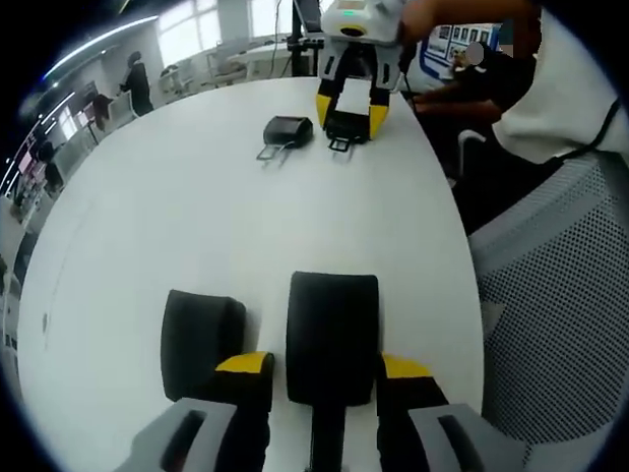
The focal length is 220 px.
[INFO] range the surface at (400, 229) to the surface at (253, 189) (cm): 13.9
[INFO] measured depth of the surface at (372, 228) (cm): 17.3
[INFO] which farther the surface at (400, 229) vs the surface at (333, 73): surface at (333, 73)
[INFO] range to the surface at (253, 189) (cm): 19.8
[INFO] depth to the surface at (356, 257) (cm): 15.8
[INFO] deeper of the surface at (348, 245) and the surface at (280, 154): surface at (280, 154)
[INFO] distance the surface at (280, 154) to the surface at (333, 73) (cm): 12.4
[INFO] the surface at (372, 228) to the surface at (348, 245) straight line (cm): 2.7
